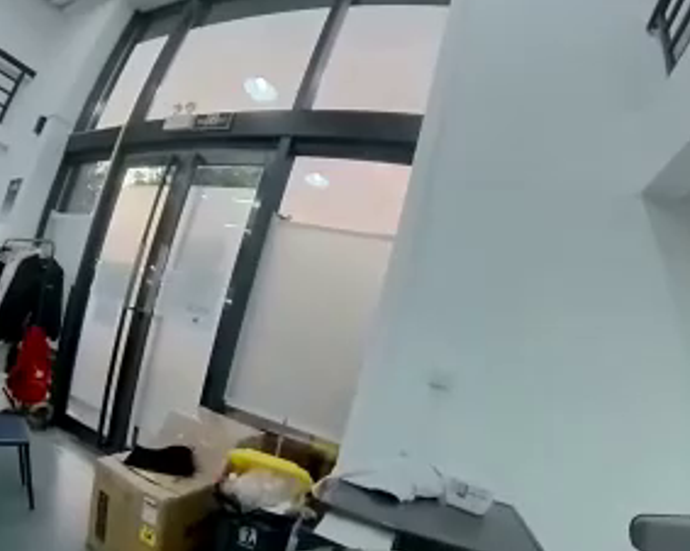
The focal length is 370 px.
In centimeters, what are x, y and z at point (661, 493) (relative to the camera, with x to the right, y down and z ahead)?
(145.5, 87.1, 116.2)

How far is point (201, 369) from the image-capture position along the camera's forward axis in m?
2.23

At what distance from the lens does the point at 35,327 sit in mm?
2289

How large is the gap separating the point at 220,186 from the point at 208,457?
1861 mm

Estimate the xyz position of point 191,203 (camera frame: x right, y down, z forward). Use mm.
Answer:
(-1110, -561, 2654)

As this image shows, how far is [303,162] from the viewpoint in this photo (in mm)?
2517

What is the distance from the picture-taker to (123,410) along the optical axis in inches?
90.47

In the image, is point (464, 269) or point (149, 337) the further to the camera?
point (149, 337)

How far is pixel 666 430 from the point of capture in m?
1.25

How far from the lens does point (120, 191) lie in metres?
2.93

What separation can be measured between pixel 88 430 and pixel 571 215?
137.10 inches

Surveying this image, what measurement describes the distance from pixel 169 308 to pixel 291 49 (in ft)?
7.25

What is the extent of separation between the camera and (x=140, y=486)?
1199 millimetres

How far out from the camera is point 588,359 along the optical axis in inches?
56.65

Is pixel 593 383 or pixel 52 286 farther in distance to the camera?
pixel 52 286

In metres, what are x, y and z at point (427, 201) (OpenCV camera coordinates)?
(0.403, -0.373, 1.845)

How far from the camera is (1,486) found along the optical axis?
1349 millimetres

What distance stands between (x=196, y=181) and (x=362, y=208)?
1301 mm

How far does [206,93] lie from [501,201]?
2.52m

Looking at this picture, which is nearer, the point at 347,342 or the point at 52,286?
the point at 347,342

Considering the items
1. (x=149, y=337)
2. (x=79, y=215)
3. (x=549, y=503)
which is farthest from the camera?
(x=79, y=215)

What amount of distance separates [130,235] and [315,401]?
2.00 m

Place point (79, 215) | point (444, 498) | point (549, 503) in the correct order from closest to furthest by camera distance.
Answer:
point (444, 498), point (549, 503), point (79, 215)
